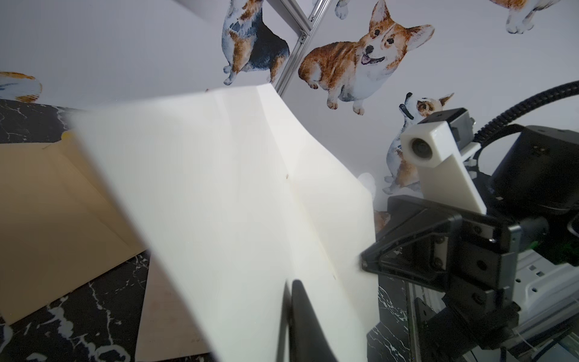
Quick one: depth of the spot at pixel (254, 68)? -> It's about 70.0 centimetres away.
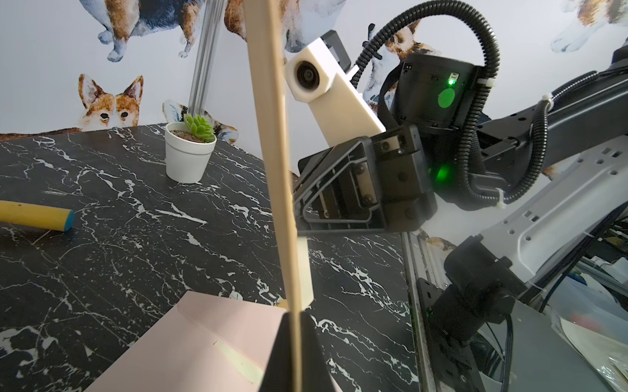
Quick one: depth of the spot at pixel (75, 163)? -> It's about 37.5 centimetres away.
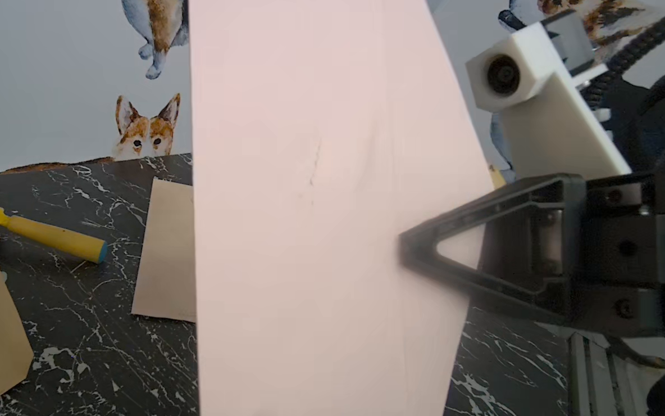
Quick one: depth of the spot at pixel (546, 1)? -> It's about 65.0 centimetres away.
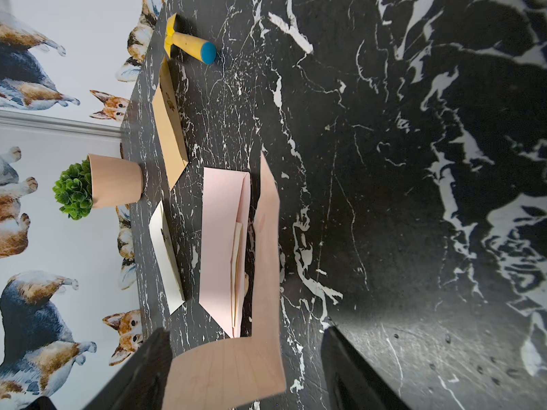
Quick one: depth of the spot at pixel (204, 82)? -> It's about 34.3 centimetres away.
